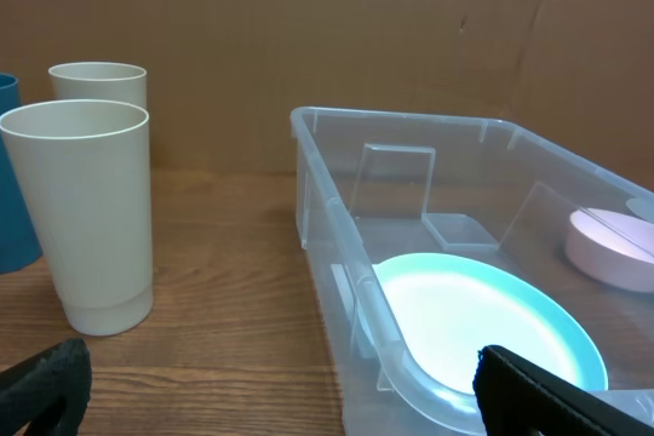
Distance the end effector must still advance to draw even with the white cup near (75, 139)?

14.9 cm

What move in the plane perpendicular to the gripper's axis makes the tool tip face the white cup near (75, 139) head-on?

Left 11.9 cm / up 1.5 cm

What depth would a depth sensor at the camera report for the container near (423, 183)?

49.6 cm

Align with the container near (423, 183): left or right?

Right

